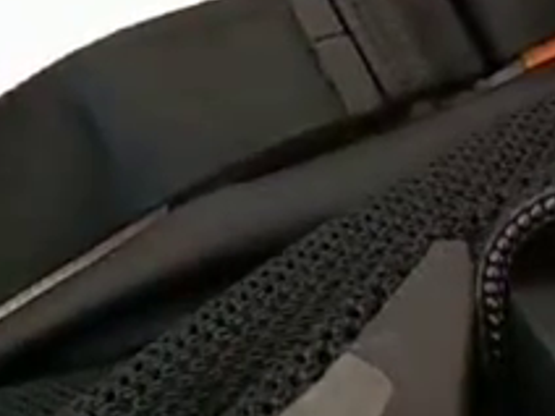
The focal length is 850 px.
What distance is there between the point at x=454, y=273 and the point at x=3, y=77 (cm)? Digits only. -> 18.2
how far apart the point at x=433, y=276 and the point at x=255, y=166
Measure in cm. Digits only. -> 11.5
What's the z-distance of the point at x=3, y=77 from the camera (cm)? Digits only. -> 24.3
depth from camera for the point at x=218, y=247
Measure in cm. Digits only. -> 18.2
